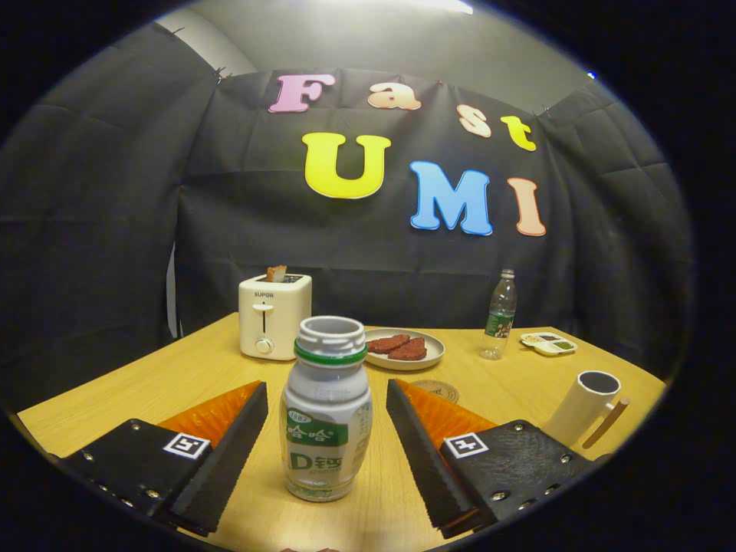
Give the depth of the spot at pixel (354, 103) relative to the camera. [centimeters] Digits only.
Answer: 80.4
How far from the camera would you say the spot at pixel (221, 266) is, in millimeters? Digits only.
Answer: 723
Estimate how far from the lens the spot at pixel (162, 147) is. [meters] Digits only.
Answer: 0.518
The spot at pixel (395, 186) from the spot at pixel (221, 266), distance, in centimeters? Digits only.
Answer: 66.7
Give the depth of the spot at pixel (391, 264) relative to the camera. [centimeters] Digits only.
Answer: 82.9
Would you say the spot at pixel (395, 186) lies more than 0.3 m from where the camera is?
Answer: Yes.
